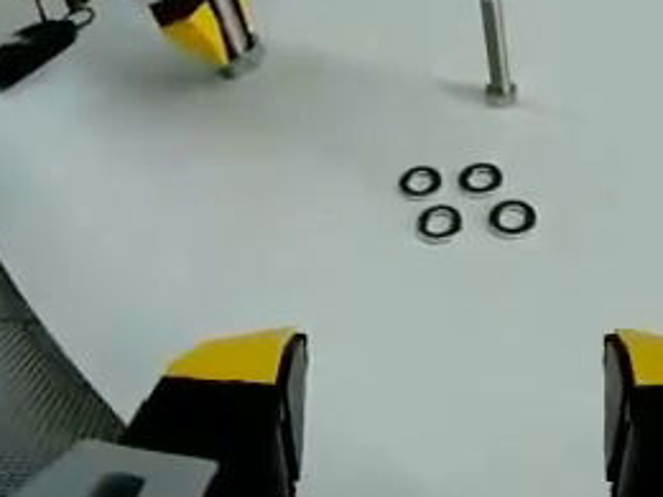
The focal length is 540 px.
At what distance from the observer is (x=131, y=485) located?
0.071m

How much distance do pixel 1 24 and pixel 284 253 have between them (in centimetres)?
202.9

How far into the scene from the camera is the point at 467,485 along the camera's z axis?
0.159 meters

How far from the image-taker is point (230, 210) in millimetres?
269

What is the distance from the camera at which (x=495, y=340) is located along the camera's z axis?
0.186 meters

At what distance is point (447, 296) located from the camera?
20.4 cm

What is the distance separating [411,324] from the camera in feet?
0.660

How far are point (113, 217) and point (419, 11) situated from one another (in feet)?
0.787

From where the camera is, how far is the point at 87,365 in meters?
0.232

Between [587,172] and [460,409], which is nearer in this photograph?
[460,409]

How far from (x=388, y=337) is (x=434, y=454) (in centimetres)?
5.0

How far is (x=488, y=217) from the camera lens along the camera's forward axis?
21.9cm

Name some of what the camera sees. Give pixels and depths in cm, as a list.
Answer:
- upright threaded stud [493,44]: 23.3 cm

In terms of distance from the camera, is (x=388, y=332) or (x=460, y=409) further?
(x=388, y=332)

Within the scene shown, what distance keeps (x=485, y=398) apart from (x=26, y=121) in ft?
1.393

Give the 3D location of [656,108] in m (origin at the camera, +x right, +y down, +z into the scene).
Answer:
(0.158, -0.062, 0.222)

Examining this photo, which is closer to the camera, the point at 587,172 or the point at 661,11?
the point at 587,172

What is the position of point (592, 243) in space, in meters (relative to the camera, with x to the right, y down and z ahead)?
(0.101, 0.002, 0.195)
